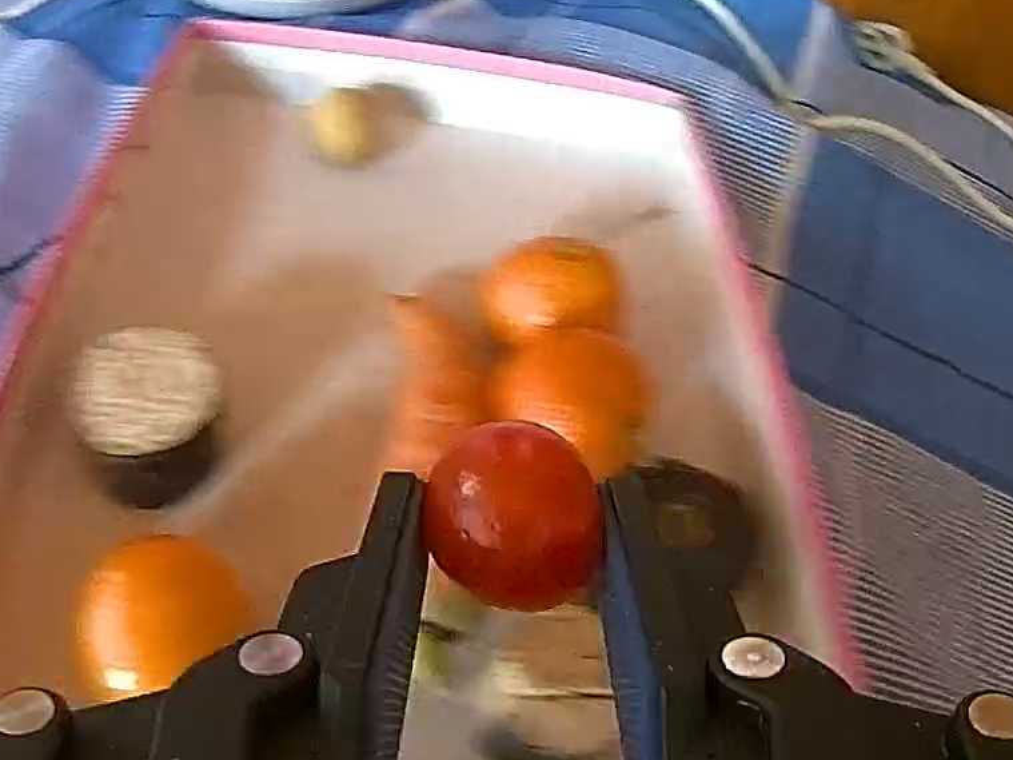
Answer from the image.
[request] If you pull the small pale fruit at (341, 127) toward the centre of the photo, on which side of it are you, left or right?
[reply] right
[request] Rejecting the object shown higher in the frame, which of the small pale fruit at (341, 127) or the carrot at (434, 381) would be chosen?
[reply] the carrot
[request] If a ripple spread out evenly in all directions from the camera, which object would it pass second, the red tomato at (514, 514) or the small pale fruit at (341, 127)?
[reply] the small pale fruit
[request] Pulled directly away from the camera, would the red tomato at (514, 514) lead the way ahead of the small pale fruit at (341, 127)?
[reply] no
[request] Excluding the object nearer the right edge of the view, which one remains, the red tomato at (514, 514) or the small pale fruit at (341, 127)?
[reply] the small pale fruit
